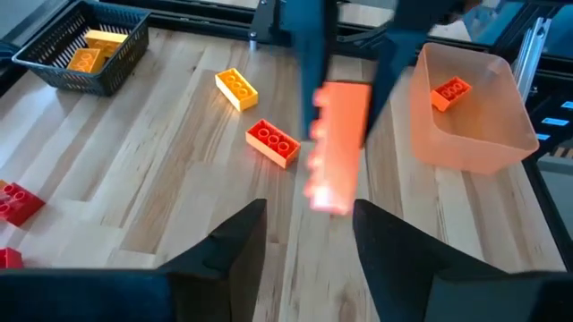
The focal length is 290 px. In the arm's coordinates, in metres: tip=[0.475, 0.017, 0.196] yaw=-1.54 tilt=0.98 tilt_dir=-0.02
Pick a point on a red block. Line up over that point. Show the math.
Red block: pixel (21, 204)
Going straight down, the gripper lands at: (283, 312)
Error right in the image ≈ -0.273 m
Error up in the image ≈ 0.090 m
Image right, in the arm's axes = (cos(yaw), sin(yaw)) = (cos(-1.54), sin(-1.54)) = (0.031, -1.000)
Image up, in the arm's axes = (-sin(yaw), cos(yaw)) = (1.000, 0.031)
Move = error right × image right + error up × image up = -0.273 × (0.031, -1.000) + 0.090 × (1.000, 0.031) = (0.082, 0.276) m
Goal = tip + move = (0.475, 0.017) + (0.082, 0.276) = (0.557, 0.293) m
Distance to move = √(0.082² + 0.276²) = 0.288 m
Lined up before the move (within 0.02 m)? 0.288 ≥ 0.02, so no
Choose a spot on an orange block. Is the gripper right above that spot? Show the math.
Orange block: pixel (275, 144)
Going straight down, the gripper lands at: (283, 312)
Error right in the image ≈ -0.015 m
Error up in the image ≈ 0.188 m
Image right, in the arm's axes = (cos(yaw), sin(yaw)) = (cos(-1.54), sin(-1.54)) = (0.031, -1.000)
Image up, in the arm's axes = (-sin(yaw), cos(yaw)) = (1.000, 0.031)
Move = error right × image right + error up × image up = -0.015 × (0.031, -1.000) + 0.188 × (1.000, 0.031) = (0.188, 0.021) m
Goal = tip + move = (0.475, 0.017) + (0.188, 0.021) = (0.663, 0.038) m
Distance to move = √(0.188² + 0.021²) = 0.189 m
Lined up (within 0.02 m)? 0.189 ≥ 0.02, so no
